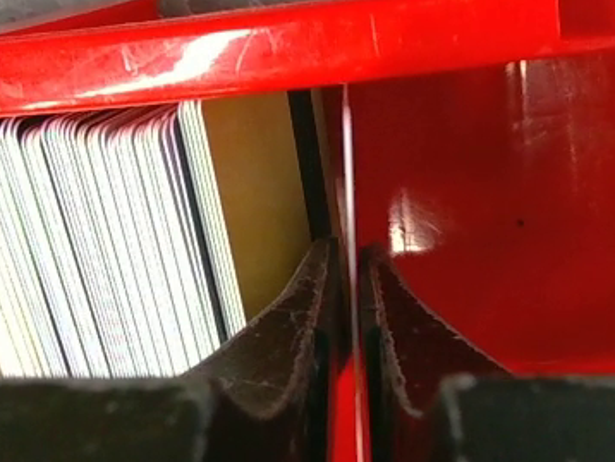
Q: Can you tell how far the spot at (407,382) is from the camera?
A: 3.0 inches
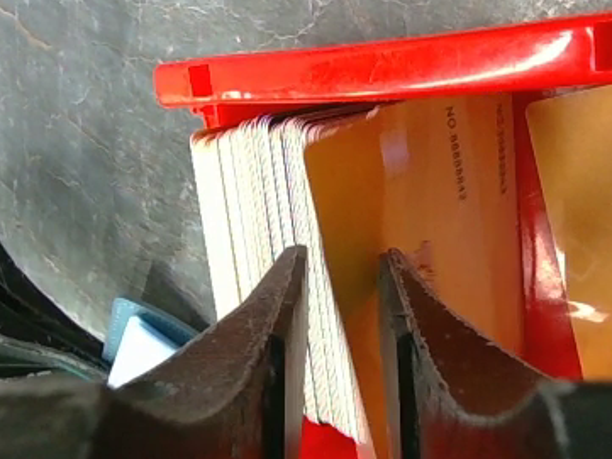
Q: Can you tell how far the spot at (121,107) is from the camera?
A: 11.9 inches
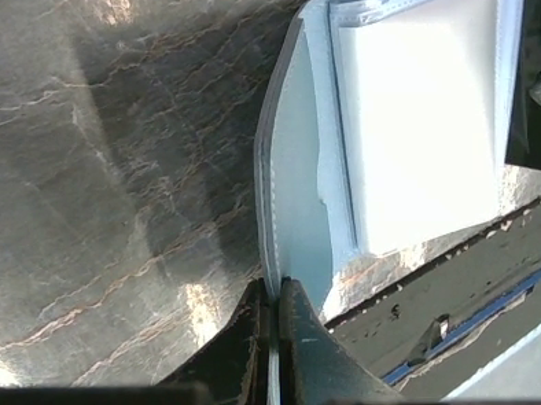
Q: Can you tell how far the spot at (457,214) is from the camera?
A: 8.3 inches
